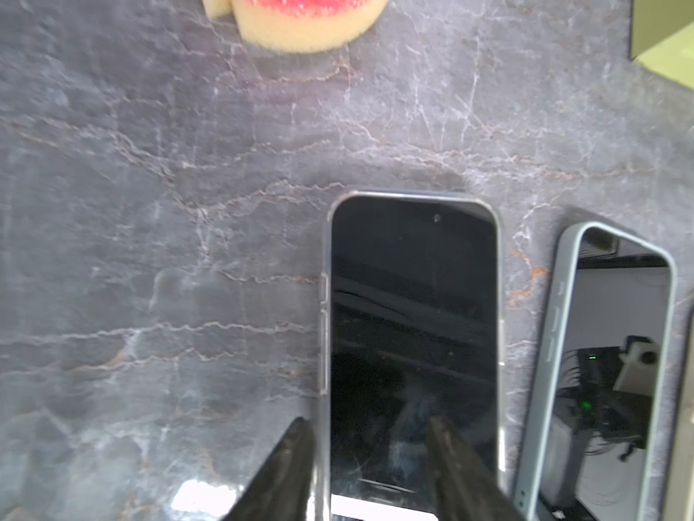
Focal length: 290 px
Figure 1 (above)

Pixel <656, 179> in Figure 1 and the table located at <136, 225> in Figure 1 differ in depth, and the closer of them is the table located at <136, 225> in Figure 1.
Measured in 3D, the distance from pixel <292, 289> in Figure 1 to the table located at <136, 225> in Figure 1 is 5.6 cm.
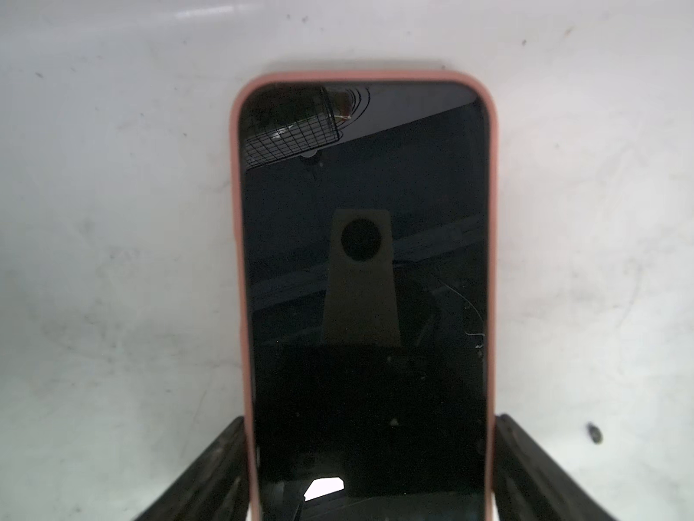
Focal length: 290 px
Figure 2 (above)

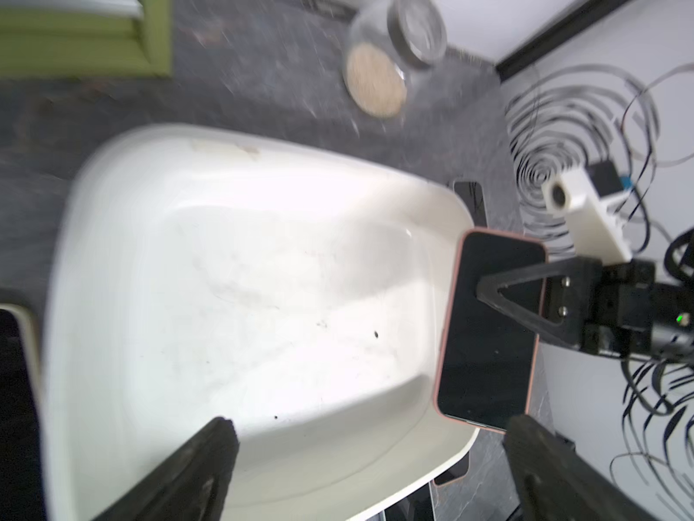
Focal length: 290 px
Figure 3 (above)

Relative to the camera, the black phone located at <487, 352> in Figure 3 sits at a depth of 23.2 cm.
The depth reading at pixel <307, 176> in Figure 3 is 24.9 cm.
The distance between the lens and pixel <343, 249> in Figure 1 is 10.9 cm.
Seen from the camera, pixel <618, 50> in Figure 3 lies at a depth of 43.5 cm.
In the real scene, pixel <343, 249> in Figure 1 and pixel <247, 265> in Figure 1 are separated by 3.6 cm, point to point.
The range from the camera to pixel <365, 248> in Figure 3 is 34.8 cm.
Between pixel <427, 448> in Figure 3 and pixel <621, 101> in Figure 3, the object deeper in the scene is pixel <621, 101> in Figure 3.
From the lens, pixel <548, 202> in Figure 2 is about 8.4 cm away.
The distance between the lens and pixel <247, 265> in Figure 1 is 11.2 cm.
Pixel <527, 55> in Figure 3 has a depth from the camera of 52.7 cm.
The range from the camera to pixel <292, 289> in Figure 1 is 11.5 cm.
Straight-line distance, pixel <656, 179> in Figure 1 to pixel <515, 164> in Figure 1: 10.6 cm.
